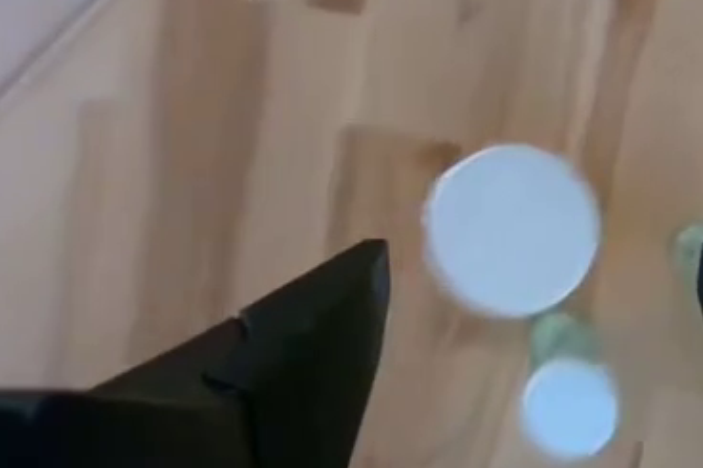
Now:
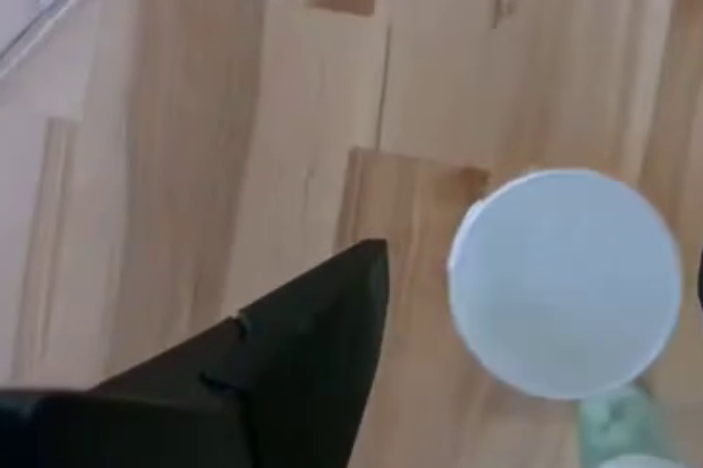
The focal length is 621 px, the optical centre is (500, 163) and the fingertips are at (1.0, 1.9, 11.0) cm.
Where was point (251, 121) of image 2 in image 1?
[259, 102]
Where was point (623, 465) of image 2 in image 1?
[556, 366]
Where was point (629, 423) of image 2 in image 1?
[570, 346]
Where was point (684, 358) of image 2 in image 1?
[616, 294]
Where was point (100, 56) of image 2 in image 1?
[128, 47]
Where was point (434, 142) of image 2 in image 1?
[414, 119]
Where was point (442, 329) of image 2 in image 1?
[420, 276]
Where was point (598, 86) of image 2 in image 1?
[549, 76]
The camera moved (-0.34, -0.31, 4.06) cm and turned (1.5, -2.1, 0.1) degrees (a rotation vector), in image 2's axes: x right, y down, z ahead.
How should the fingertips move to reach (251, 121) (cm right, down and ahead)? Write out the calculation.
In image 1: (259, 102)
Lens distortion: small
Corrected for the turn = (259, 102) rotated by (-1.5, 2.1, -0.1) degrees = (285, 119)
Shift in x = 285 - 251 = 34 px
Pixels from centre = 285 - 500 = -215 px
Depth = (focal length · move right - pixels from centre · move ahead) / shift = (621 · (-0.34) - (-215) · 4.06) / 34 = (-211.14 - (-872.9)) / 34 = 661.76 / 34 = 19.5 cm
Right of the camera = (x - centre x) · depth / focal length = (251 - 500) · 19.5 / 621 = -7.8 cm
Down from the camera = (y - centre y) · depth / focal length = (121 - 163) · 19.5 / 621 = -1.3 cm
From the fingertips = (right, down, depth) - fingertips = (-7.8, -1.3, 19.5) - (1.0, 1.9, 11.0) = (-8.8, -3.2, 8.5) cm
Between the fingers? no
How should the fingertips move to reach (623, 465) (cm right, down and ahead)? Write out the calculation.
In image 1: (556, 366)
Lens distortion: small
Corrected for the turn = (556, 366) rotated by (-1.5, 2.1, -0.1) degrees = (580, 385)
Shift in y = 385 - 465 = -80 px
Pixels from centre = 385 - 163 = 222 px
Depth = (focal length · move down - pixels from centre · move ahead) / shift = (621 · (-0.31) - 222 · 4.06) / (-80) = (-192.51 - 901.32) / (-80) = -1093.83 / (-80) = 13.7 cm
Right of the camera = (x - centre x) · depth / focal length = (623 - 500) · 13.7 / 621 = 2.7 cm
Down from the camera = (y - centre y) · depth / focal length = (465 - 163) · 13.7 / 621 = 6.7 cm
From the fingertips = (right, down, depth) - fingertips = (2.7, 6.7, 13.7) - (1.0, 1.9, 11.0) = (1.7, 4.8, 2.7) cm
Between the fingers? no
